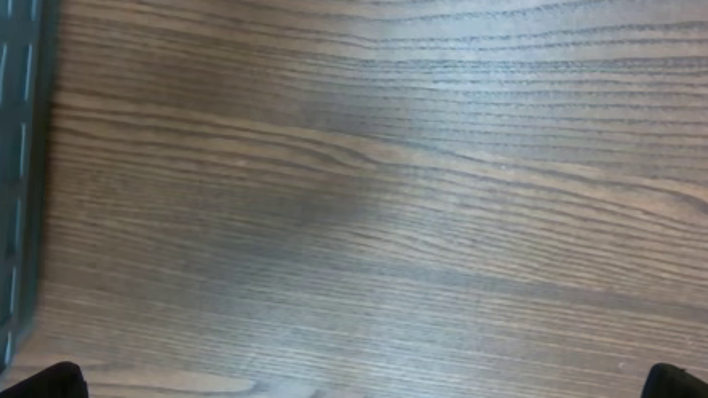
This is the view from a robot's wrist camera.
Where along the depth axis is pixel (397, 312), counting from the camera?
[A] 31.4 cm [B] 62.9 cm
A
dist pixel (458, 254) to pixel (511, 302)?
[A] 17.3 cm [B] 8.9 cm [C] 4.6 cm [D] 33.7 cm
C
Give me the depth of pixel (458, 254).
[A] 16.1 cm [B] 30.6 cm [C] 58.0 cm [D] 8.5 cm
B
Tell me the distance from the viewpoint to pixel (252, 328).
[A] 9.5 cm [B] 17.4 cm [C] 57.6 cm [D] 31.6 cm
D
